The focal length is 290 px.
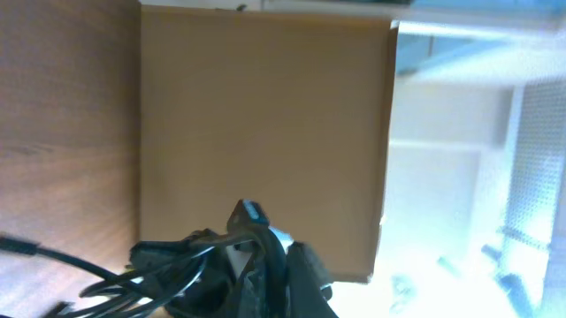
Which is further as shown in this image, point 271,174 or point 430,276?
point 430,276

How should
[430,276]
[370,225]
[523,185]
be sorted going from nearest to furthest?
1. [370,225]
2. [523,185]
3. [430,276]

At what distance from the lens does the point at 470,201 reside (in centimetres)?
157.4

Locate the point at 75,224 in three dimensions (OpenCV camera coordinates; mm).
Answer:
(-456, 143, 623)

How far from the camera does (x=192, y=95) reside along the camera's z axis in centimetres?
91.8

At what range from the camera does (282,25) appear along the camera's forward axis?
0.913m

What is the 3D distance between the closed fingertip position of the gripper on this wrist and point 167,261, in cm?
20.6

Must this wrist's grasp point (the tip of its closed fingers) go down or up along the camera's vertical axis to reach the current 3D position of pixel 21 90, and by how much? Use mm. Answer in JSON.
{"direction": "up", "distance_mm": 148}

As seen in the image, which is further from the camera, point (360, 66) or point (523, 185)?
point (523, 185)

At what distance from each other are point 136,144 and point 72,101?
309 millimetres

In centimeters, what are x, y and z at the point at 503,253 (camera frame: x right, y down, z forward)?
(122.6, 52.6, 158.2)

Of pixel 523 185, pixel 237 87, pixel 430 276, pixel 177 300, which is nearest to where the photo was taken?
pixel 177 300

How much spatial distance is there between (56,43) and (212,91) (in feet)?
1.421

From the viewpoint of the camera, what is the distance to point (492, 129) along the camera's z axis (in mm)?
1530

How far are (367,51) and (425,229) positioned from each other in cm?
111.4

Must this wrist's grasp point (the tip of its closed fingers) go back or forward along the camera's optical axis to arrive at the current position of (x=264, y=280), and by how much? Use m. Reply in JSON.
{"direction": "back", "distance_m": 0.026}

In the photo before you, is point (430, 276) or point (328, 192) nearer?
point (328, 192)

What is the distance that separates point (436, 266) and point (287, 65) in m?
1.425

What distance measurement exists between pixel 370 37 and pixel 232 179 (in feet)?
2.125

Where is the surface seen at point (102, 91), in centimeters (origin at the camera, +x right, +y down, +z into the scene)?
(-44.1, -16.6, 69.2)

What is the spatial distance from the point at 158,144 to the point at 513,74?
1739mm

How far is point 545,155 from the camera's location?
4.506ft

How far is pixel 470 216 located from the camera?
1.583 m

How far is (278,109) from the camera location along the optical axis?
93.9 cm

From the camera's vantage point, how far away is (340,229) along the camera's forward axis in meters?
0.990

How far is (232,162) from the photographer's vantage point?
3.113 feet

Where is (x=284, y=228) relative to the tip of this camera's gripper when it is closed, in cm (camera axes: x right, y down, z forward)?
(0.4, 20.1, 88.7)
